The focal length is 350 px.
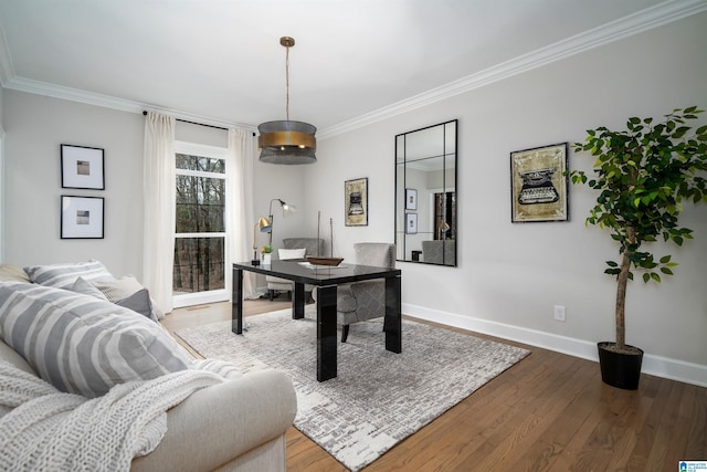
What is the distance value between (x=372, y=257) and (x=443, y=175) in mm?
1231

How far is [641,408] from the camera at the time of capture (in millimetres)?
2064

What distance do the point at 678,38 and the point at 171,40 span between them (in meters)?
3.80

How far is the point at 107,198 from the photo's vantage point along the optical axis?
4.07 metres

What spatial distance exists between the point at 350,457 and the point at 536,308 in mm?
2296

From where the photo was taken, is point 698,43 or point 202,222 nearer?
point 698,43

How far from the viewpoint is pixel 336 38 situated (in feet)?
9.14

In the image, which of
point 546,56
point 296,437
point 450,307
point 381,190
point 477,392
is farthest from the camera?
point 381,190

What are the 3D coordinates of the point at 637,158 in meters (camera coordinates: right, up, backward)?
(1.87, 0.51, -2.27)

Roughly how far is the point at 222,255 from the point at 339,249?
5.66 ft

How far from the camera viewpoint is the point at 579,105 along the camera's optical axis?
2883mm

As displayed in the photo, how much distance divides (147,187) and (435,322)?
12.5 ft

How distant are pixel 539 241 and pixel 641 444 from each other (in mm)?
1723

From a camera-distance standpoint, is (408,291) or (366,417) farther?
(408,291)

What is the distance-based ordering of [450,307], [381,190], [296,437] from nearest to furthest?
[296,437] → [450,307] → [381,190]

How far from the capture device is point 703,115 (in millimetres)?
2352

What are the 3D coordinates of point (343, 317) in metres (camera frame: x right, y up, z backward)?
(-0.09, -0.71, -2.98)

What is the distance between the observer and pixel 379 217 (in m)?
4.61

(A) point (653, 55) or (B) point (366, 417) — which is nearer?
(B) point (366, 417)

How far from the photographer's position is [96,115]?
4.00 metres

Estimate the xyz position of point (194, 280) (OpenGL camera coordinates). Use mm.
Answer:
(-2213, -617, -4820)

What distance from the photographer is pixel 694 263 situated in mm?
2381

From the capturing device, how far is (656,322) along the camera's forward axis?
2.54 m
